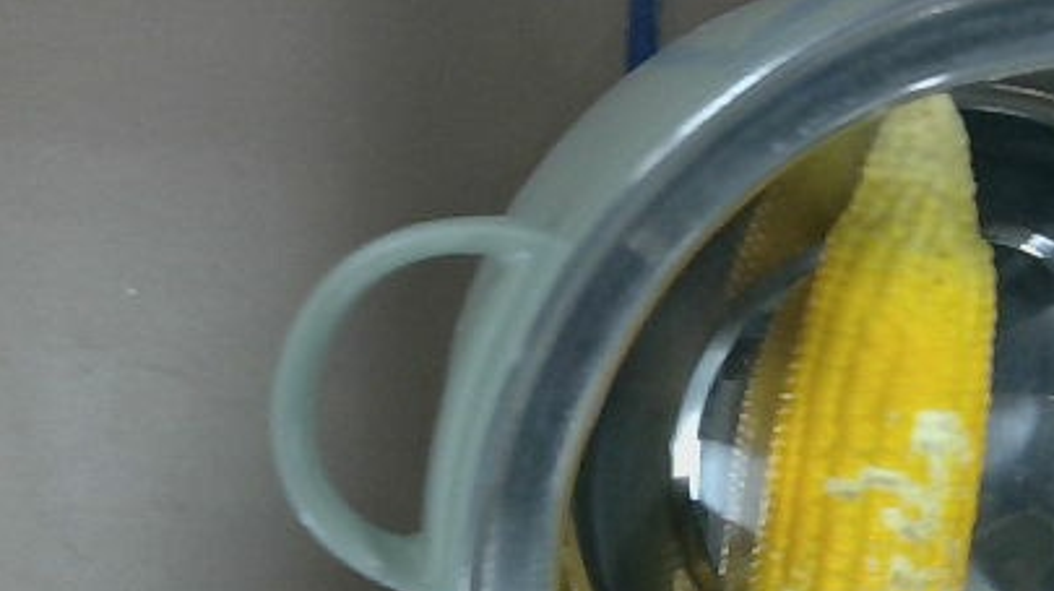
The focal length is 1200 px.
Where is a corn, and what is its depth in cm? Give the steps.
Location: (875, 446)
Opposite edges: (770, 471), (975, 506)
Size in the image = √((975 − 770)² + (506 − 471)²) = 208 px
True size ≈ 4.8 cm
Distance from the camera = focal length × true size / size in the image = 1200 × 4.8 / 208 = 27.7 cm
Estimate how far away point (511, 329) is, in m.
0.23
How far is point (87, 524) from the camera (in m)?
0.35
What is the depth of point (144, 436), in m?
0.34
